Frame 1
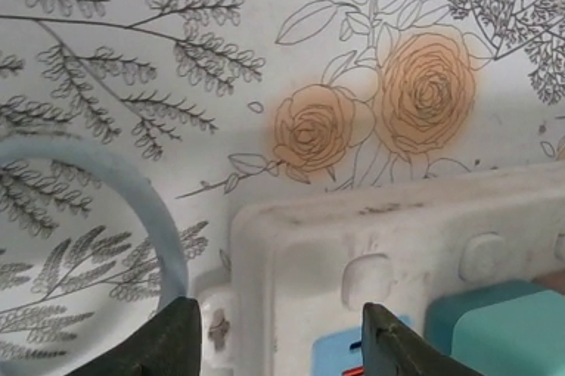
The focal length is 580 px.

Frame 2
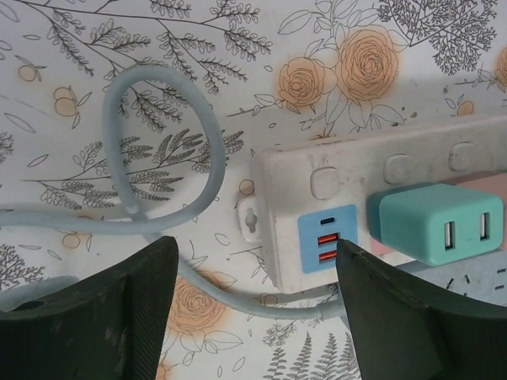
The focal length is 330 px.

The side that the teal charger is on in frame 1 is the right.
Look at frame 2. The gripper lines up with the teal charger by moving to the right.
